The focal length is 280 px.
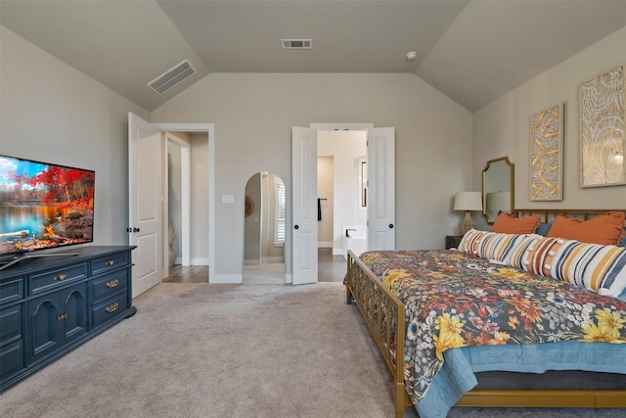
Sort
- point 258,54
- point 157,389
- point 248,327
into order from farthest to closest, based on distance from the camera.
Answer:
point 258,54 → point 248,327 → point 157,389

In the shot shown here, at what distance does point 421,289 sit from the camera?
1709 mm

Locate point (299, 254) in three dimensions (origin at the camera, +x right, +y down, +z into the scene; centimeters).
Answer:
(-20, 68, 425)

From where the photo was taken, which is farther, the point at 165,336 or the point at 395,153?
the point at 395,153

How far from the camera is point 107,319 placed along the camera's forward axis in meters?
2.67

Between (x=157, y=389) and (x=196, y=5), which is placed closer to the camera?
(x=157, y=389)

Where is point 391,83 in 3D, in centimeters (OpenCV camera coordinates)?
(123, -195, 439)

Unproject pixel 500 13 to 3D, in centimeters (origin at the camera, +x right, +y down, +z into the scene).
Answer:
(177, -185, 266)

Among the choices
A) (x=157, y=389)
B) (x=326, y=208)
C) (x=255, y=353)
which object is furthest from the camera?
(x=326, y=208)

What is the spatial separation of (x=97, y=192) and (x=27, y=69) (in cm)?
132

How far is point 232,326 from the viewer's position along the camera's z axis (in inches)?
108

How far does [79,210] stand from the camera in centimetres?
266

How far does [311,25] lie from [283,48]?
59 cm

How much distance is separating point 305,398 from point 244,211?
3.07 metres

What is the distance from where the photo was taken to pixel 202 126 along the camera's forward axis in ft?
14.2

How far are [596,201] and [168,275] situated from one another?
220 inches

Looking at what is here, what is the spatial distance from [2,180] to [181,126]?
8.46ft

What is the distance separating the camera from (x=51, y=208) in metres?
2.35

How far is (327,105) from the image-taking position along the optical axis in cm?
440

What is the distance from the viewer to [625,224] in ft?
7.22

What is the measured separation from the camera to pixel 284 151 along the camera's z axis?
438 centimetres

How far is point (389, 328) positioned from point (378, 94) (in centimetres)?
370

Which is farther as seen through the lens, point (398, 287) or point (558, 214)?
point (558, 214)
